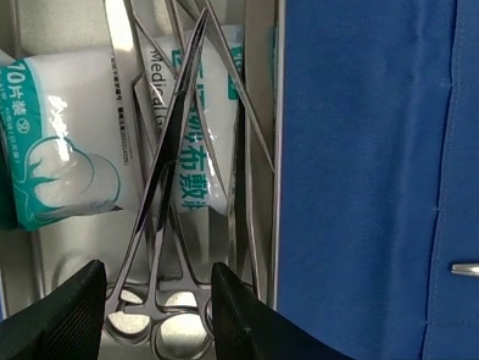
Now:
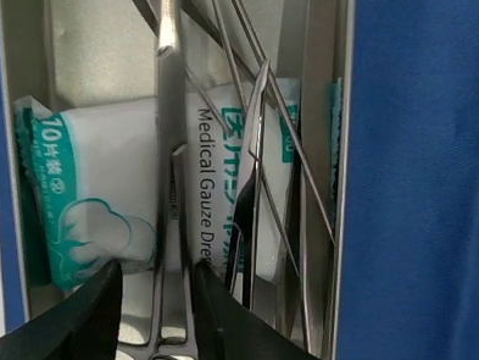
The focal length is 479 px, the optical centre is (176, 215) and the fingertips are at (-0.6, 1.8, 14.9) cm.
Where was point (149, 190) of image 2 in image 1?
[108, 130]
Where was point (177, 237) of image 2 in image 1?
[137, 173]
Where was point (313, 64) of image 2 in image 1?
[255, 10]
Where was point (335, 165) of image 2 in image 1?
[276, 102]
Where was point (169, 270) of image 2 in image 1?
[131, 206]
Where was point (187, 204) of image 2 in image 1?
[145, 139]
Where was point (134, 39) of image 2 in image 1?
out of view
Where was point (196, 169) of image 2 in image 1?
[151, 106]
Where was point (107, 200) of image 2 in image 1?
[71, 138]
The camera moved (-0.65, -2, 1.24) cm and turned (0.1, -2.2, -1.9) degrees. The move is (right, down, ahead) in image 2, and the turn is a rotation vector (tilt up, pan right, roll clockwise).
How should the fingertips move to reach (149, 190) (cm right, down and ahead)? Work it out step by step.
In image 1: (108, 130)
Lens distortion: small
With the camera's turn undone = (108, 130) rotated by (-0.1, 2.2, 1.9) degrees = (130, 129)
Parallax in y = 129 - 190 = -61 px
Pixels from centre = 129 - 215 = -86 px
Depth = (focal length * move down - pixels from centre * move ahead) / parallax = (479 * (-2) - (-86) * 1.24) / (-61) = (-958 - (-106.64)) / (-61) = -851.36 / (-61) = 14.0 cm
Right of the camera = (x - centre x) * depth / focal length = (149 - 176) * 14.0 / 479 = -0.8 cm
Down from the camera = (y - centre y) * depth / focal length = (190 - 215) * 14.0 / 479 = -0.7 cm
From the fingertips = (right, down, depth) - fingertips = (-0.8, -0.7, 14.0) - (-0.6, 1.8, 14.9) = (-0.2, -2.5, -0.9) cm
Between the fingers? no
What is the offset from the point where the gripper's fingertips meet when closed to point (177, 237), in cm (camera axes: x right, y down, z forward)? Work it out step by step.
In image 1: (137, 173)
Lens distortion: small
With the camera's turn undone = (137, 173) rotated by (-0.1, 2.2, 1.9) degrees = (157, 173)
Parallax in y = 173 - 237 = -64 px
Pixels from centre = 173 - 215 = -42 px
Depth = (focal length * move down - pixels from centre * move ahead) / parallax = (479 * (-2) - (-42) * 1.24) / (-64) = (-958 - (-52.08)) / (-64) = -905.92 / (-64) = 14.2 cm
Right of the camera = (x - centre x) * depth / focal length = (177 - 176) * 14.2 / 479 = 0.0 cm
Down from the camera = (y - centre y) * depth / focal length = (237 - 215) * 14.2 / 479 = 0.7 cm
From the fingertips = (right, down, depth) - fingertips = (0.0, 0.7, 14.2) - (-0.6, 1.8, 14.9) = (0.6, -1.1, -0.7) cm
Between the fingers? maybe
